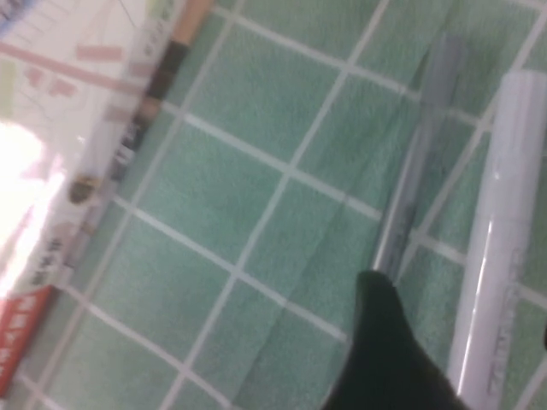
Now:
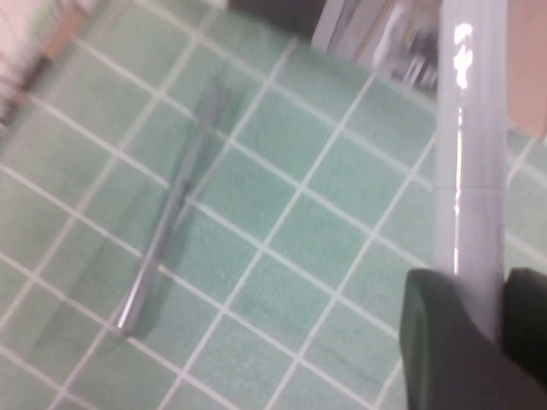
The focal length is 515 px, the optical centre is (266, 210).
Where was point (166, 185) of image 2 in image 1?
[375, 217]
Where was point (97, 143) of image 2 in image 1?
[263, 160]
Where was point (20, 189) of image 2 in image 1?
[166, 242]
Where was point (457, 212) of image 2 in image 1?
moved
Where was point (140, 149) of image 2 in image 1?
[327, 161]
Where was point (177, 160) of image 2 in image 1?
[390, 172]
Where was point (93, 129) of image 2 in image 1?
[254, 140]
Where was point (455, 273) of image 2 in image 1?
moved
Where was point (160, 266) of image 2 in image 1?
hidden
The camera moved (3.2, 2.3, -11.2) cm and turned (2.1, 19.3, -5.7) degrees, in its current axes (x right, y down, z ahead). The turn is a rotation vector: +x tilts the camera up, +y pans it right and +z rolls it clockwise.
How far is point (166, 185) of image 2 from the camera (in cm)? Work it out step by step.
Same point in image 1: (375, 217)
Lens distortion: small
Without the rotation = (375, 217) rotated by (-2.1, -19.3, 5.7) degrees = (198, 238)
Disparity in y = 238 − 185 = 53 px
Pixels from centre = 238 − 210 = 28 px
Depth = (focal length × move down − pixels from centre × move ahead) / disparity = (515 × 2.3 − 28 × (-11.2)) / 53 = (1184.5 − (-313.6)) / 53 = 1498.1 / 53 = 28.3 cm
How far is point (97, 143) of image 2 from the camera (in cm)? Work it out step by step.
Same point in image 1: (263, 160)
Lens distortion: small
Without the rotation = (263, 160) rotated by (-2.1, -19.3, 5.7) degrees = (87, 168)
Disparity in y = 168 − 143 = 25 px
Pixels from centre = 168 − 210 = -42 px
Depth = (focal length × move down − pixels from centre × move ahead) / disparity = (515 × 2.3 − (-42) × (-11.2)) / 25 = (1184.5 − 470.4) / 25 = 714.1 / 25 = 28.6 cm
